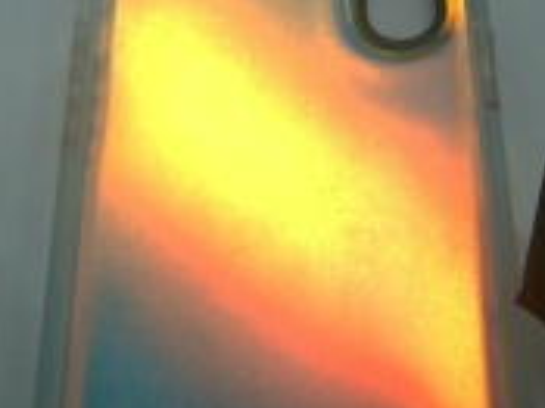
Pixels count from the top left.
Input: Point to the case, then give the depth in centimetres.
Output: (281,135), 12.7 cm
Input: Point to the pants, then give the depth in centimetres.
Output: Not in view
